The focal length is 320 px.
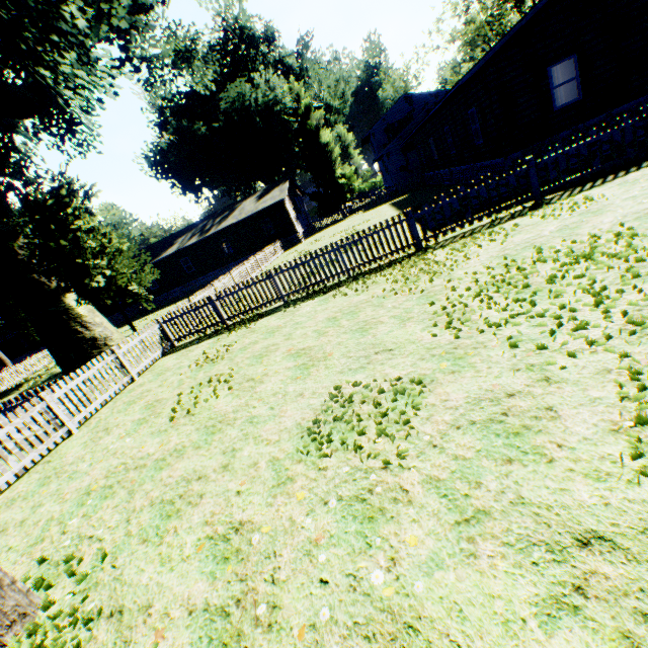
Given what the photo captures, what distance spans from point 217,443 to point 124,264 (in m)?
12.1

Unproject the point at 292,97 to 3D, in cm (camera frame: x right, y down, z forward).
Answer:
(-354, -2510, 3594)

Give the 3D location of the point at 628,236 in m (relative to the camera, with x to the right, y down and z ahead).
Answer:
(5.07, -1.46, 5.40)

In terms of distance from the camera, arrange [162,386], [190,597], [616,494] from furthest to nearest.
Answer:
1. [162,386]
2. [190,597]
3. [616,494]

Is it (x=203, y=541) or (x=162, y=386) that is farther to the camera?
(x=162, y=386)

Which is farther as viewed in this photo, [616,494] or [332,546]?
[332,546]

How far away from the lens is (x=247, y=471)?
409 cm

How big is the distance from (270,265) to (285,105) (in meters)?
25.2

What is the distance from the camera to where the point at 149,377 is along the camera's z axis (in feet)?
34.0

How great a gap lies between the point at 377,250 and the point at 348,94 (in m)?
44.5

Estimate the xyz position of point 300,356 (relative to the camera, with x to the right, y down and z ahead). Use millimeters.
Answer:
(-491, 679, 6684)

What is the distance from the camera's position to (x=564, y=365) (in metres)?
3.46

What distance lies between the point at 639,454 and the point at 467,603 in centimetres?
164

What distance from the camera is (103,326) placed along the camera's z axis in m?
16.5

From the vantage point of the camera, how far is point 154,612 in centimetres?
288

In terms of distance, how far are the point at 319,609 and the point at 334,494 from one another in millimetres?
946

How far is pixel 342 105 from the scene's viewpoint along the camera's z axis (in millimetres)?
45875

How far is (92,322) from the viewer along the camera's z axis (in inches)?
635

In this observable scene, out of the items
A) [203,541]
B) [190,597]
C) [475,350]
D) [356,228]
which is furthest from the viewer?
[356,228]

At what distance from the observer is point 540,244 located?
6.68 m

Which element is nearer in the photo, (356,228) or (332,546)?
(332,546)

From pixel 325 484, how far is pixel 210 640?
146cm

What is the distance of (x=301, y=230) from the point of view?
33.8 meters
